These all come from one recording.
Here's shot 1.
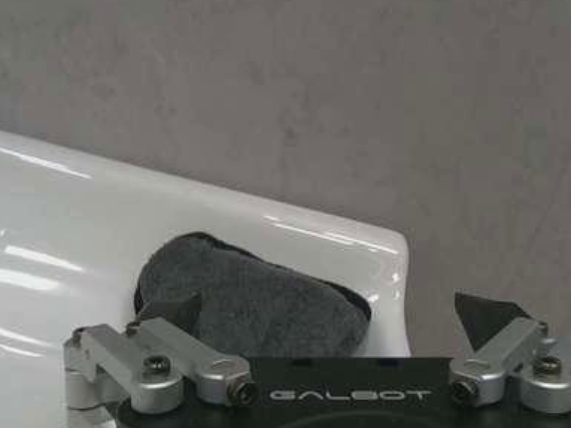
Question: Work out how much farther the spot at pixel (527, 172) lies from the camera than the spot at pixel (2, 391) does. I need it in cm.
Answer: 6.8cm.

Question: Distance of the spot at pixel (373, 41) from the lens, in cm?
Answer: 29.8cm.

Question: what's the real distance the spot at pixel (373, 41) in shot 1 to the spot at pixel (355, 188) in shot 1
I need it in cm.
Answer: 8.4cm.

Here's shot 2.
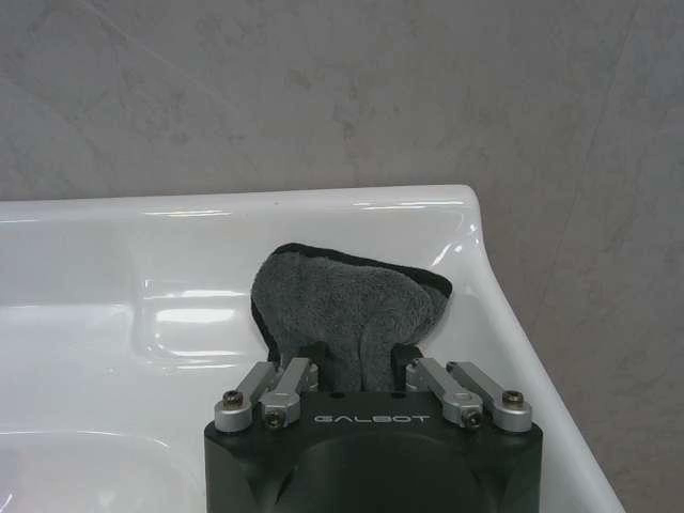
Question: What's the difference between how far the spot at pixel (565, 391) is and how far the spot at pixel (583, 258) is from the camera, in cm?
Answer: 9.0cm.

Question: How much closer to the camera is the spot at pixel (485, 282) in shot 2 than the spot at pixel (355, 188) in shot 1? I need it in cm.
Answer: 10.3cm.

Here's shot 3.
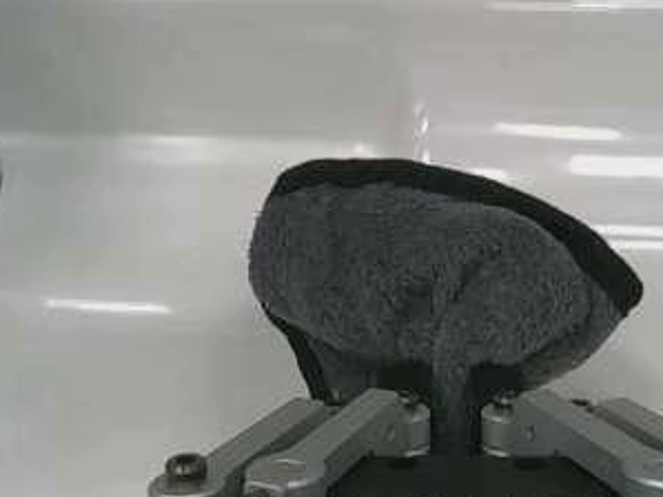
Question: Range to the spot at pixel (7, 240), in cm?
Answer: 33.7cm.

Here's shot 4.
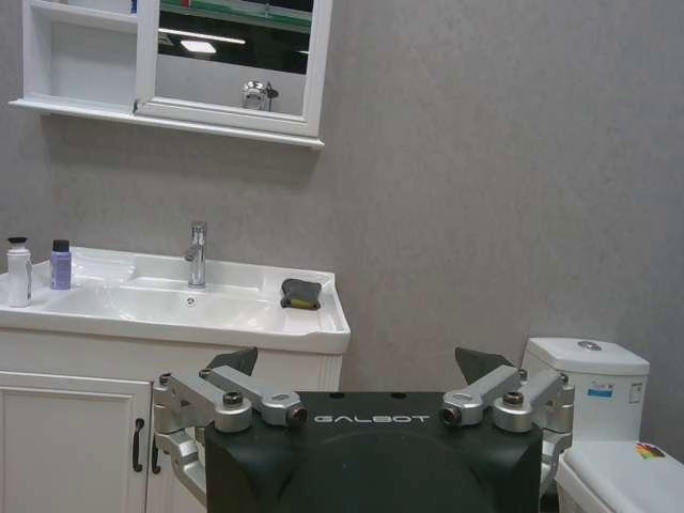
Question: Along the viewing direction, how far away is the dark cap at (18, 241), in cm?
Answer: 83.8cm.

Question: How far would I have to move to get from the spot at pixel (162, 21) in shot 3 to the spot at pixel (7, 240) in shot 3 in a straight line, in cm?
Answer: 10.3cm.

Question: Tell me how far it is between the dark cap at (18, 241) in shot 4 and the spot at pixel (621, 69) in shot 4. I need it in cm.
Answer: 166.5cm.

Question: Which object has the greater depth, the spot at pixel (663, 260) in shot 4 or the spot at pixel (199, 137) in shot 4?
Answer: The spot at pixel (663, 260) in shot 4.

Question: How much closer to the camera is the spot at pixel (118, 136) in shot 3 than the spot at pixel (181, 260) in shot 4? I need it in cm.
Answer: 87.4cm.

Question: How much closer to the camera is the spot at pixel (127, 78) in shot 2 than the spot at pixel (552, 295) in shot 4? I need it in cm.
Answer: 114.8cm.

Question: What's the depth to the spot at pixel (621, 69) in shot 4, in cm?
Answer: 126.5cm.

